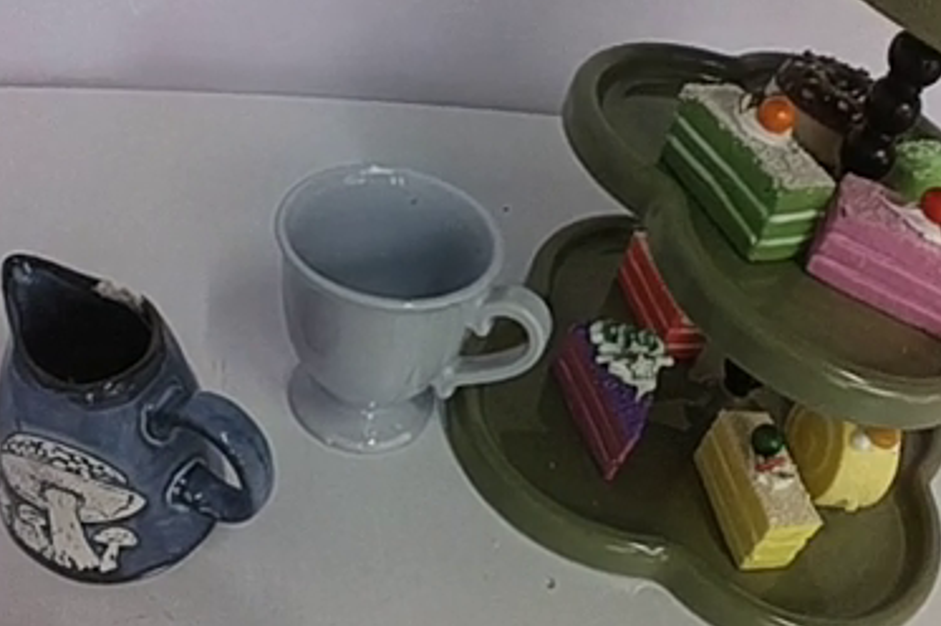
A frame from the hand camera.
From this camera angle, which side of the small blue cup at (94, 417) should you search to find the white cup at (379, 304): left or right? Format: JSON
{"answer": "right"}

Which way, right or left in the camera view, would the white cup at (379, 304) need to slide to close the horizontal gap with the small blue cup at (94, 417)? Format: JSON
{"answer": "left"}

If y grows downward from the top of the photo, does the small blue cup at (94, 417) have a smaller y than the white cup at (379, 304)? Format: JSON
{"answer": "no"}

